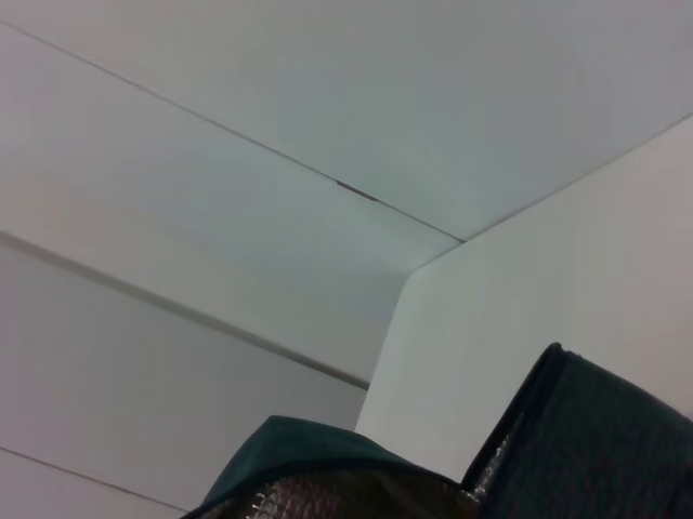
The z-distance from the camera to the surface at (x=48, y=155) is 83.7cm.
Going straight from the surface at (x=48, y=155) to the surface at (x=643, y=273) covers 72.6cm.
From the lens, the surface at (x=627, y=324) is about 39.2cm away.
